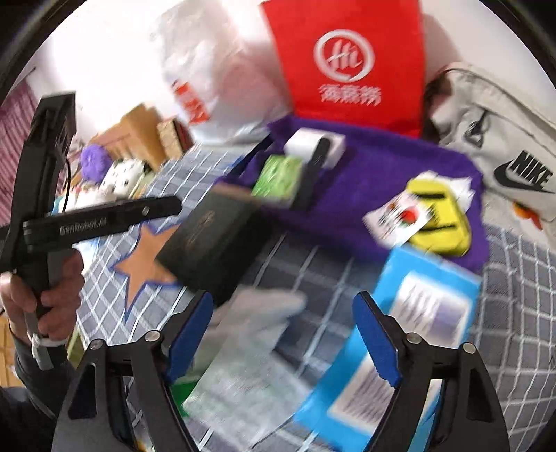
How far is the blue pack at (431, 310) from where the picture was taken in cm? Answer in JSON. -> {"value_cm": 11.8}
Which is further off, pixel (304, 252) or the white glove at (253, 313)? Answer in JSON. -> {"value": "pixel (304, 252)"}
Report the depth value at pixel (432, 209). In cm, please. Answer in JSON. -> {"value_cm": 19.4}
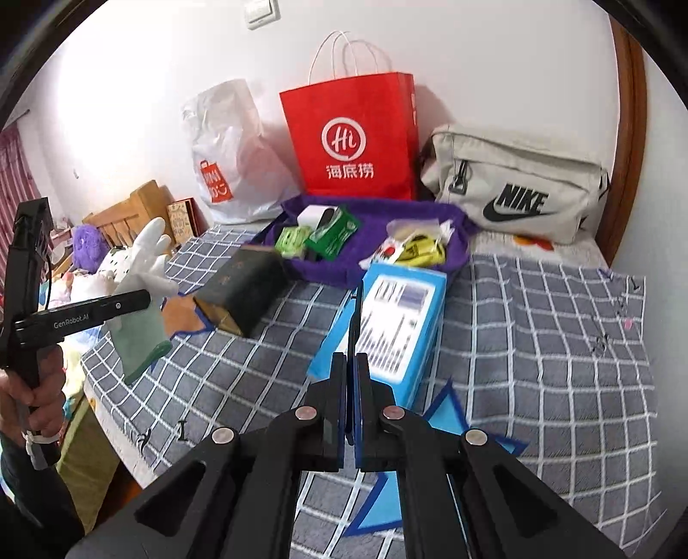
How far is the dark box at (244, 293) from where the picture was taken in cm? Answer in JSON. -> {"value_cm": 31.1}
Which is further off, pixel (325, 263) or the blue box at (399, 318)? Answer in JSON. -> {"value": "pixel (325, 263)"}
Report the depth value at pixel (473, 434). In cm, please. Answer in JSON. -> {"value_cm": 6.4}
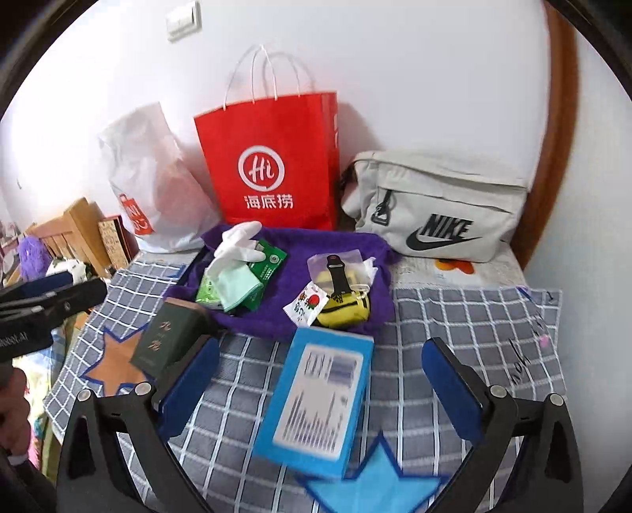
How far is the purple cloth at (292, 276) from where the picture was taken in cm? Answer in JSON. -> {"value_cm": 40.5}
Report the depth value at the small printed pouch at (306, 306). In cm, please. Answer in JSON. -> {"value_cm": 33.3}
